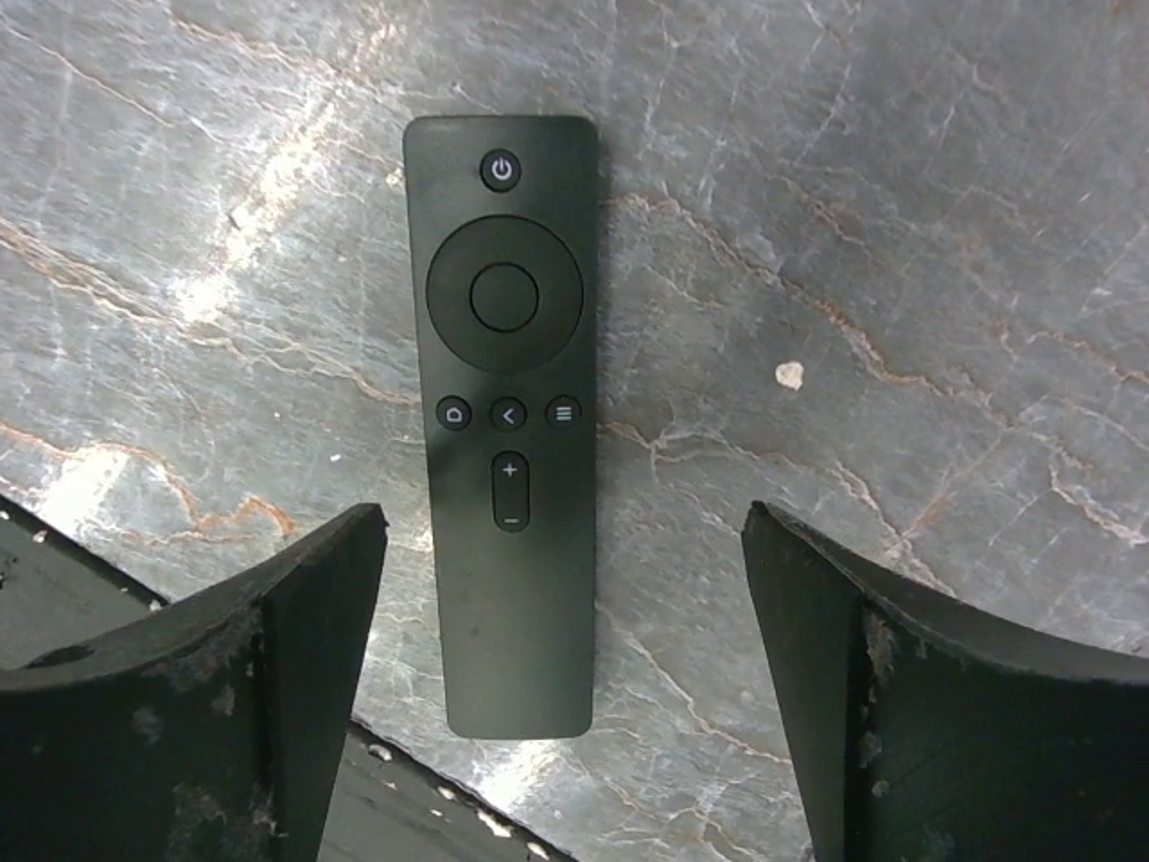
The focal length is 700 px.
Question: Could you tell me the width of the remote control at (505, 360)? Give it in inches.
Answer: 1.4 in

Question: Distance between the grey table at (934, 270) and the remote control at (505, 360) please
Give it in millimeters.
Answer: 97 mm

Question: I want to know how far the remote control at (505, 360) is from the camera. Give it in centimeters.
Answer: 14.8 cm

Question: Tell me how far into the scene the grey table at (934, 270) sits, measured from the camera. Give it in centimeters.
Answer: 15.5 cm

